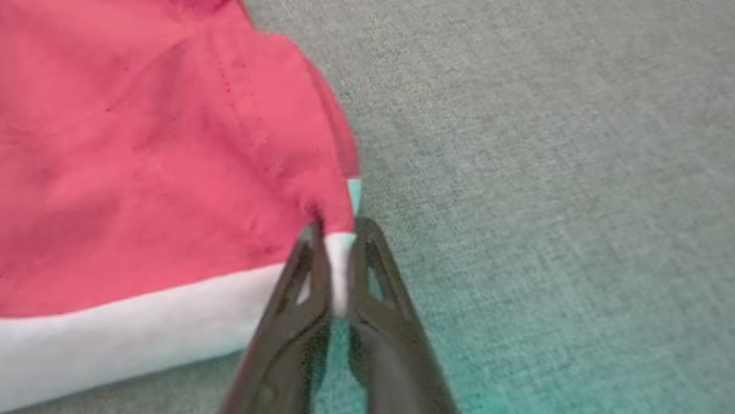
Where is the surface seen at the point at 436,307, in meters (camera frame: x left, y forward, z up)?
(-0.014, 0.112, -0.021)

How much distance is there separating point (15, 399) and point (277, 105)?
0.253 feet

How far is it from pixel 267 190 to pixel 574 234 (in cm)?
7.1

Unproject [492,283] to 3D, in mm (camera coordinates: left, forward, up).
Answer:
(-27, 115, -17)

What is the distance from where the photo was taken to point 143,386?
99 mm

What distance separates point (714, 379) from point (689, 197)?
45mm

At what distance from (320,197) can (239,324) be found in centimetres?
2.9

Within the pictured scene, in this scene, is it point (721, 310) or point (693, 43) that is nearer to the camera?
point (721, 310)

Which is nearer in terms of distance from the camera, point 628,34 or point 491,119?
point 491,119

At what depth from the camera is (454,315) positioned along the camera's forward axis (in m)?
0.111

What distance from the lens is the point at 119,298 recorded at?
10.1cm

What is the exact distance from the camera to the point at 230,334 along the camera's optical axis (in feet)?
0.320

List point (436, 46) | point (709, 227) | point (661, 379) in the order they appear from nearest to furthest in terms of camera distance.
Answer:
1. point (661, 379)
2. point (709, 227)
3. point (436, 46)

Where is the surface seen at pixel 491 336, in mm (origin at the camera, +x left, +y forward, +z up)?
(-25, 109, -27)

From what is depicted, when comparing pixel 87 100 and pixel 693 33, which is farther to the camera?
pixel 693 33

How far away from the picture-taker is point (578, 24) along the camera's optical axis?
16.9cm

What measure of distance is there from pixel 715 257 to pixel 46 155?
157mm

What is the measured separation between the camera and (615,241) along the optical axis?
0.124 metres

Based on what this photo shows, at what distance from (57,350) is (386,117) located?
0.093 metres

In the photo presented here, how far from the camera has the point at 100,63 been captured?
13.1 centimetres

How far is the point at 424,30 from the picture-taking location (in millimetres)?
163

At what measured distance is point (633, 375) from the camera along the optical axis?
0.107 meters

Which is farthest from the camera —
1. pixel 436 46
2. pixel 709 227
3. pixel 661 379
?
pixel 436 46
